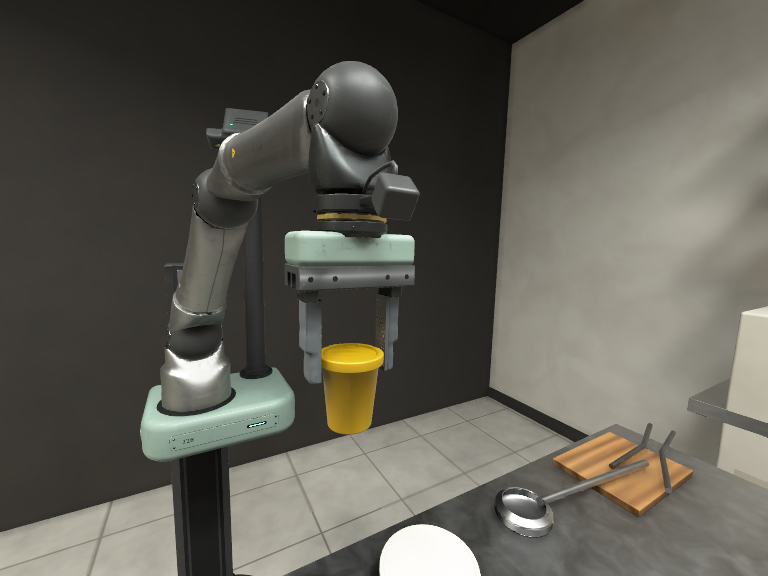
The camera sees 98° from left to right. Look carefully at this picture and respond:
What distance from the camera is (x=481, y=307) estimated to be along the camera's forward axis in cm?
290.9

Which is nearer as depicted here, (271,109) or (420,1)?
(271,109)

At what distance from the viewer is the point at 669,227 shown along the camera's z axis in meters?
1.870

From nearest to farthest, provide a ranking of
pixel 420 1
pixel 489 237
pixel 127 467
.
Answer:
pixel 127 467 < pixel 420 1 < pixel 489 237

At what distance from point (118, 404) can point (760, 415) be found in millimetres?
2650

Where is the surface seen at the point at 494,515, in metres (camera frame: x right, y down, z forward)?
(0.212, 0.437, 0.642)

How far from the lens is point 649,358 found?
197.9cm

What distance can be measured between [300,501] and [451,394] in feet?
4.939

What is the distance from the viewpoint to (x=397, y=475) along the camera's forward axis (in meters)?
1.993

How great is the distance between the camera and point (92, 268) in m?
1.594

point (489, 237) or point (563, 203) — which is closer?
point (563, 203)

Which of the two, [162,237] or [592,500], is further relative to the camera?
[162,237]

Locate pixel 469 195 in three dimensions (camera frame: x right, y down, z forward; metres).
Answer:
(0.687, -0.744, 2.688)

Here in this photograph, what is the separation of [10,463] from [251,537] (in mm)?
1155

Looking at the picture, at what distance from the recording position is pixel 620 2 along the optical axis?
6.668 ft

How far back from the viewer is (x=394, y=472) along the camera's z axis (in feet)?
6.624

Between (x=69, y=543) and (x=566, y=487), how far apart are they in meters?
2.096

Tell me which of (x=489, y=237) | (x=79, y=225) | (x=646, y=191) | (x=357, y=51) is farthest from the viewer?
(x=489, y=237)

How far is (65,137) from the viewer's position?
1493mm

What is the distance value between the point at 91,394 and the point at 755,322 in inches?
107.52

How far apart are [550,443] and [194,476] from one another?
229.4 centimetres

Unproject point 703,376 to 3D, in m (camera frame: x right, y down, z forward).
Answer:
(1.692, 0.469, 1.771)

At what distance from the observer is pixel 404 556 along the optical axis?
0.500 meters
